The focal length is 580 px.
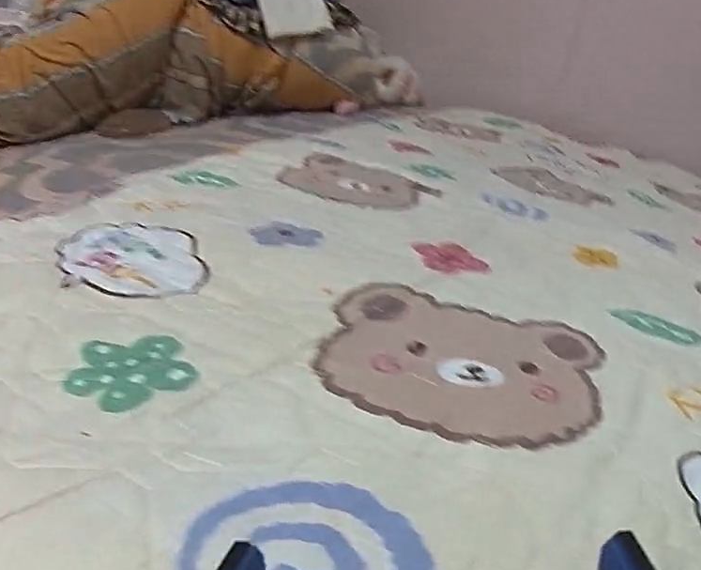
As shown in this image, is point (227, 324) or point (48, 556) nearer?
point (48, 556)

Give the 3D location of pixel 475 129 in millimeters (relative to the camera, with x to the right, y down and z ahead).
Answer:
(318, -424, 1483)

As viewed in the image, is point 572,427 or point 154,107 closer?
point 572,427

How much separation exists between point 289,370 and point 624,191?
39.03 inches

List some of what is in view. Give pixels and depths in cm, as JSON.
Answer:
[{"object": "bed", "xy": [280, 364], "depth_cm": 40.7}]

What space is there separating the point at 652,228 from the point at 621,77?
2.878ft

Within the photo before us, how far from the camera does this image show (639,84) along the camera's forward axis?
150.4cm

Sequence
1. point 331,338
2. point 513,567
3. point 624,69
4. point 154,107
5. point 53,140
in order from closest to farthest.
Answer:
point 513,567
point 331,338
point 53,140
point 154,107
point 624,69

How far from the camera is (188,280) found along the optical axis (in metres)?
0.511

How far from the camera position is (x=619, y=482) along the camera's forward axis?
0.318m

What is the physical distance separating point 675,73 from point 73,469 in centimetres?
174.5

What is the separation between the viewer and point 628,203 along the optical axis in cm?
102.5

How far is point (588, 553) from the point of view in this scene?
0.863ft

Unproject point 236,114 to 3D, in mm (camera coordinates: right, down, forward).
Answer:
(-293, -437, 1402)

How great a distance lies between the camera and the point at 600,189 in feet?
3.612

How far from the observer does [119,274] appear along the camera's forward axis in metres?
0.505

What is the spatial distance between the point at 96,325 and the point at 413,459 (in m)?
0.268

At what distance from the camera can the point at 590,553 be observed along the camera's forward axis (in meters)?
0.263
